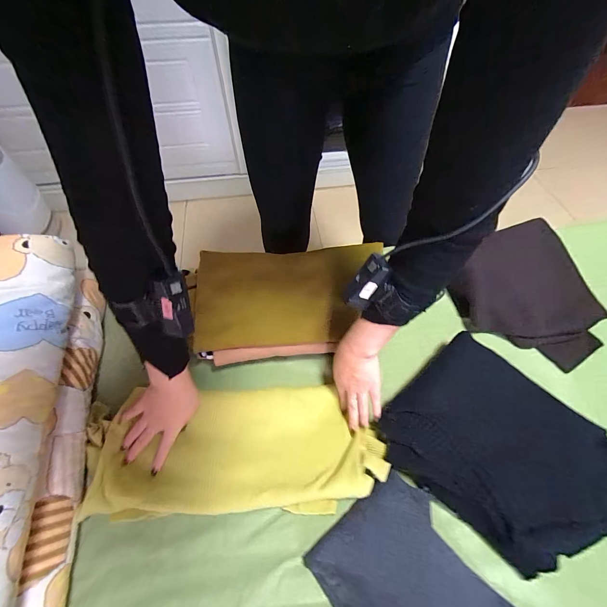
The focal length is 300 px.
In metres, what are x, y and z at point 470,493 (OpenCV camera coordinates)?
(0.224, 0.255, 0.407)

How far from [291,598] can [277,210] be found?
2.141 feet

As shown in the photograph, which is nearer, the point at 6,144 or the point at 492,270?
the point at 492,270

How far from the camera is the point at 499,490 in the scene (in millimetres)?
397

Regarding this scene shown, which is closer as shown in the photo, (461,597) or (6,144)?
(461,597)

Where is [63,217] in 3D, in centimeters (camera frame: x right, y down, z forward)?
(-116.9, -41.7, 147.7)

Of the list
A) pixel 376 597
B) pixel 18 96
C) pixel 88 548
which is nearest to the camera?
pixel 376 597

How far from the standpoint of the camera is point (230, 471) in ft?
1.435

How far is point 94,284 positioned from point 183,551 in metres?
0.484

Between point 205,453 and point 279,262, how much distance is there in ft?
1.101

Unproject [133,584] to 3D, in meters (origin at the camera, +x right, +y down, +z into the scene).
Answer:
(-0.227, 0.375, 0.405)

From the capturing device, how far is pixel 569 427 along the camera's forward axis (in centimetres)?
45.0

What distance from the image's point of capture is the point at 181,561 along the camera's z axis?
0.420 metres

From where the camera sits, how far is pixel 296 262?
0.567 m

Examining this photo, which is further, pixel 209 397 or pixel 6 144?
pixel 6 144

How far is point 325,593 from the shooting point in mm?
395

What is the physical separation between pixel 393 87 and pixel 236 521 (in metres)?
0.769

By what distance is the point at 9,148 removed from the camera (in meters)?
1.239

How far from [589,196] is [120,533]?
2.539 metres

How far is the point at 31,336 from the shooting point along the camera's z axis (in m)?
0.403

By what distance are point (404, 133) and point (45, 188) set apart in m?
1.725

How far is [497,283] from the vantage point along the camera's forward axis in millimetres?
597

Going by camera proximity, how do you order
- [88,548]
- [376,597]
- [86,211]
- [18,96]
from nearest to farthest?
[86,211], [376,597], [88,548], [18,96]
